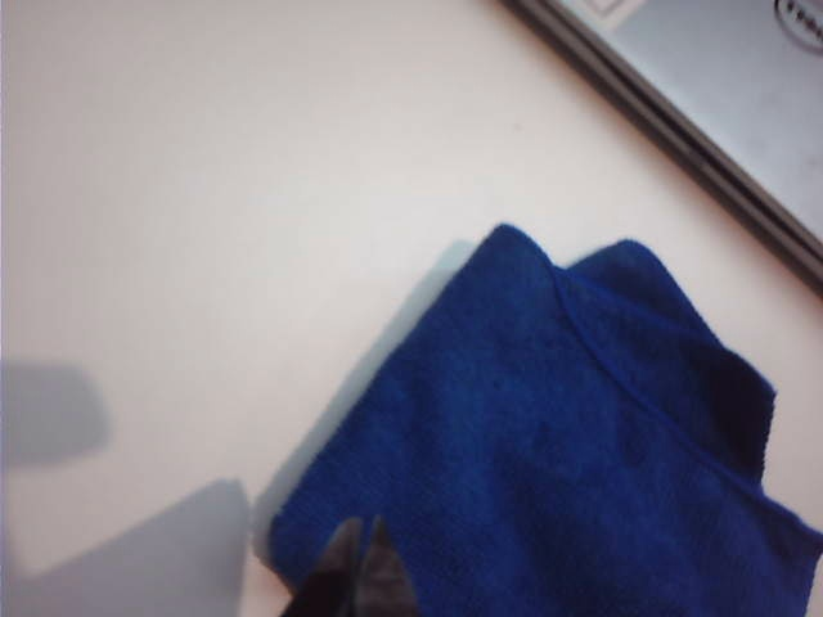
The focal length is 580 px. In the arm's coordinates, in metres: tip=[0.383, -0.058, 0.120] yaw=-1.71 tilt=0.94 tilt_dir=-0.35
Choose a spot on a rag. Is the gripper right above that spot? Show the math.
Rag: pixel (553, 450)
Spot straight below the gripper: (315, 548)
Offset right in the picture ≈ 0.070 m
Offset up in the picture ≈ 0.029 m
Picture right, in the arm's axes = (cos(yaw), sin(yaw)) = (cos(-1.71), sin(-1.71)) = (-0.139, -0.990)
Picture up, in the arm's axes = (-sin(yaw), cos(yaw)) = (0.990, -0.139)
Move = offset right · picture right + offset up · picture up = 0.070 · (-0.139, -0.990) + 0.029 · (0.990, -0.139) = (0.019, -0.073) m
Goal = tip + move = (0.383, -0.058) + (0.019, -0.073) = (0.402, -0.131) m
Length of the move = √(0.019² + (-0.073)²) = 0.075 m
Lined up (within 0.02 m)? 0.075 ≥ 0.02, so no
